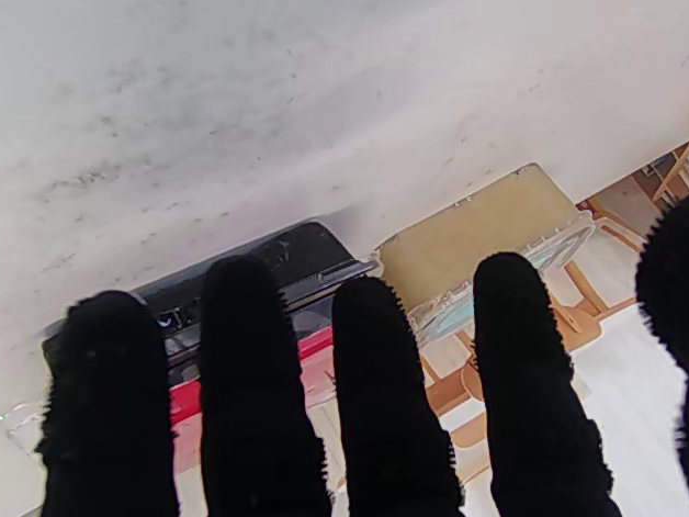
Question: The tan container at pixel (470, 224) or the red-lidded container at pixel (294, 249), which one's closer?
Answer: the red-lidded container

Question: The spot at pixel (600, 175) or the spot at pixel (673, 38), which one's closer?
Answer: the spot at pixel (673, 38)

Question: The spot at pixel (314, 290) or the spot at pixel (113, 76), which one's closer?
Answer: the spot at pixel (113, 76)

